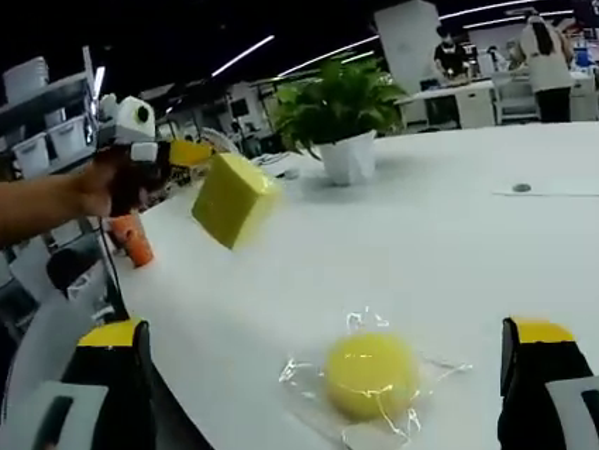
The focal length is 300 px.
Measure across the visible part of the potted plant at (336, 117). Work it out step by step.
Physical size: about 29.9 cm
Edges: (310, 153), (375, 64)
Size in the image = sqrt((375 - 310)^2 + (153 - 64)^2) = 110 px
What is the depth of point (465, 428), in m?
0.157
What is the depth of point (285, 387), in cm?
25.3
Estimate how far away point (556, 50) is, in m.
1.696
